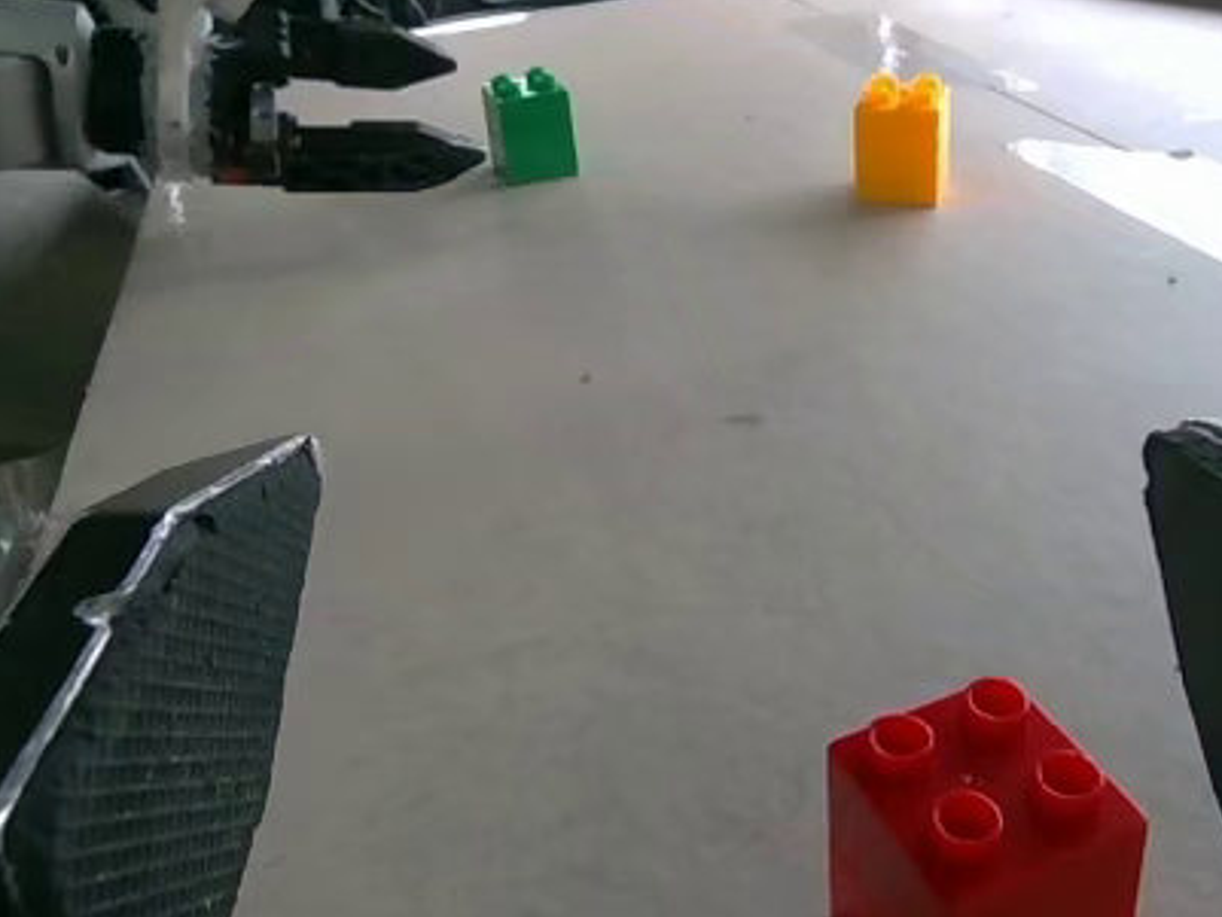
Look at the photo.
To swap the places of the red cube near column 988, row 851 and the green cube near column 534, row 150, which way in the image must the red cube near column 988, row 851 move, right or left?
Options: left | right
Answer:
left
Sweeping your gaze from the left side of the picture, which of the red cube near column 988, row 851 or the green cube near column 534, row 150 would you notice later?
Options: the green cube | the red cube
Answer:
the red cube
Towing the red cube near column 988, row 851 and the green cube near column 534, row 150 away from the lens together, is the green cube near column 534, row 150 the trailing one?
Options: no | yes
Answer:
no
